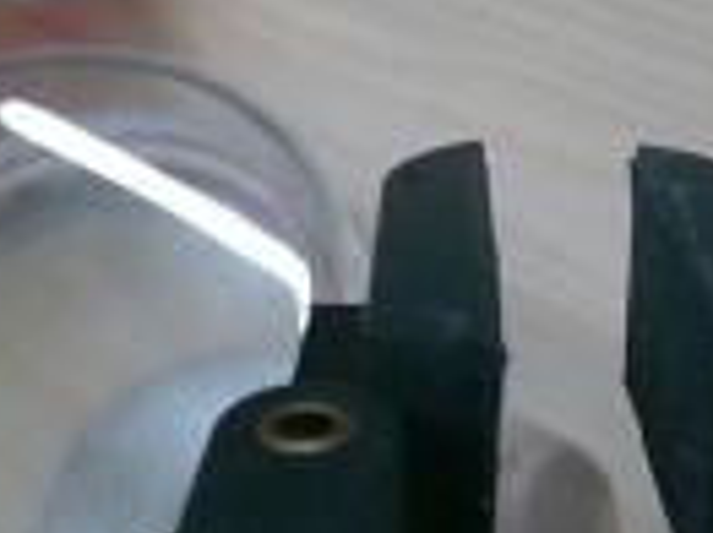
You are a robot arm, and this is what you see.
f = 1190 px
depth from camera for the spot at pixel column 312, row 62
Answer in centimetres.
29.2 centimeters
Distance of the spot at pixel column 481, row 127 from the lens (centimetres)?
27.3 centimeters
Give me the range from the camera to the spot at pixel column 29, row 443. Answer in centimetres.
25.5 centimeters
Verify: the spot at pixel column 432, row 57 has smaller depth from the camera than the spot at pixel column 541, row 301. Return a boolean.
False
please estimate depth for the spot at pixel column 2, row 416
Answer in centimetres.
25.9 centimeters
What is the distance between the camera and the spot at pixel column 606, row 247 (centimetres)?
25.1 centimeters
